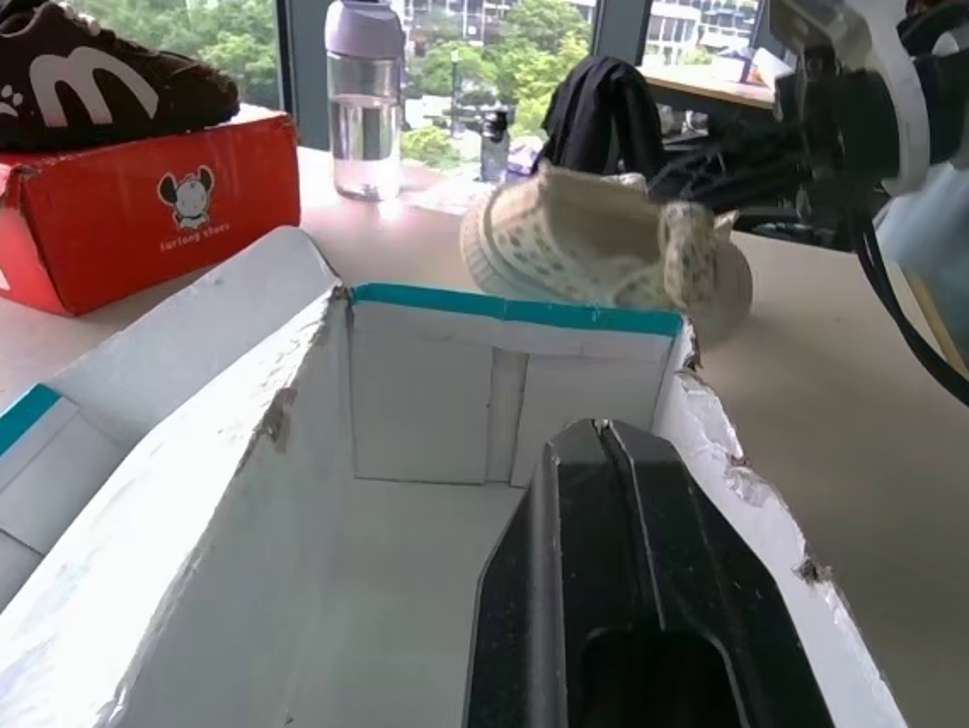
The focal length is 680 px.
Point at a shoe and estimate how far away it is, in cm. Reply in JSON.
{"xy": [562, 234], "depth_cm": 30.1}
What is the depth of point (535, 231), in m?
0.305
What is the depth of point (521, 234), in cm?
31.0
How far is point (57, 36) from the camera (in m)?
0.333
